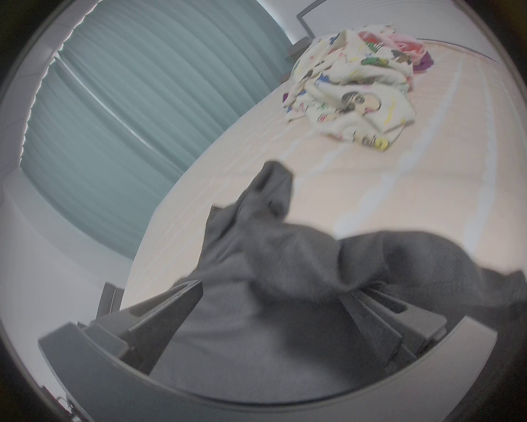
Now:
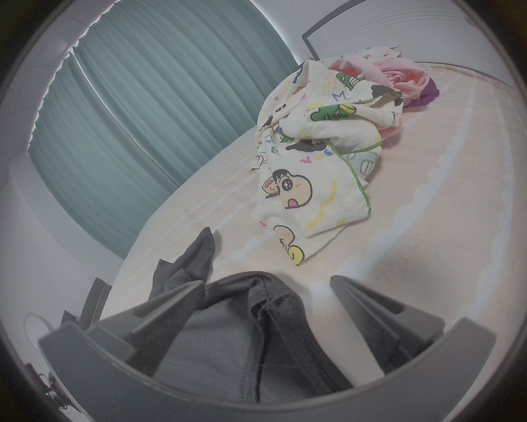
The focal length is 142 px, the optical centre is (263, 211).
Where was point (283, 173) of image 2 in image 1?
[354, 93]
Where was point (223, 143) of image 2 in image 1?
[224, 125]
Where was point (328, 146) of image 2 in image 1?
[376, 82]
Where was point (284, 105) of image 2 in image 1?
[322, 61]
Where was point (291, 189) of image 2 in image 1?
[365, 102]
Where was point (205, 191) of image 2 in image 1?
[232, 154]
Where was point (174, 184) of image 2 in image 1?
[176, 172]
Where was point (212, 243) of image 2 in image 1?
[283, 166]
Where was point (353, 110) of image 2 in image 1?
[387, 61]
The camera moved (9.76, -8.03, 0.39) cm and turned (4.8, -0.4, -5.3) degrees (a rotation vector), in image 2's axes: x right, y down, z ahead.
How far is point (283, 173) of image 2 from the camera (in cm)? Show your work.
Same point in image 1: (354, 93)
Lens distortion: too large to triangulate
Estimated depth ≈ 12.3 cm
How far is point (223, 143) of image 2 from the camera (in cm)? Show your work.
Same point in image 1: (224, 125)
Lens distortion: too large to triangulate
Estimated depth ≈ 126.0 cm
